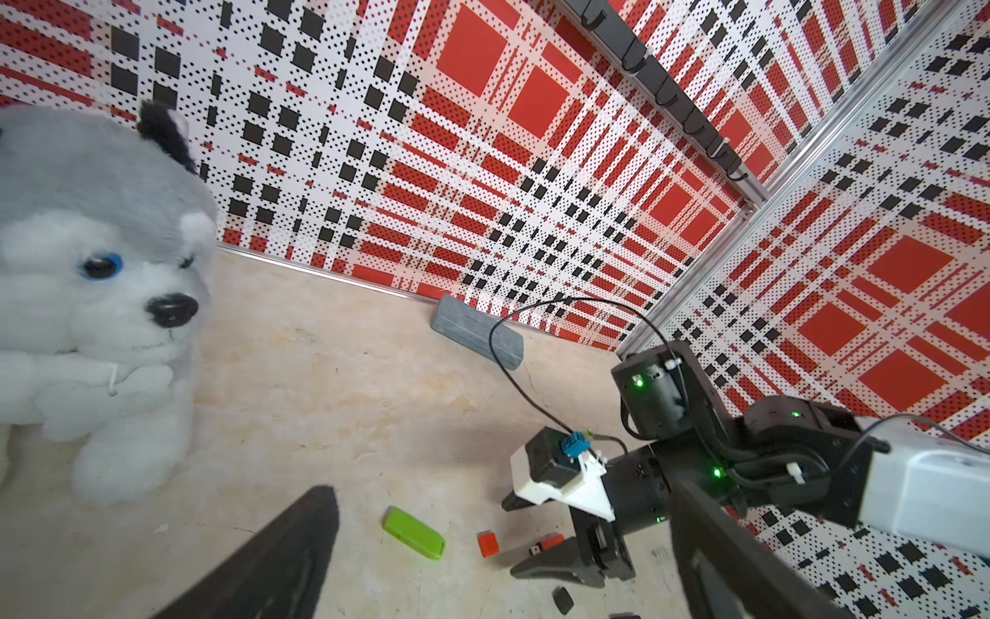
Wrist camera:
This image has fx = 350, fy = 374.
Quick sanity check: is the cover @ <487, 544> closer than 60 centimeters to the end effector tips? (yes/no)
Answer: Yes
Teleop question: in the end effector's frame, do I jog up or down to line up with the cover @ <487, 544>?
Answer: Down
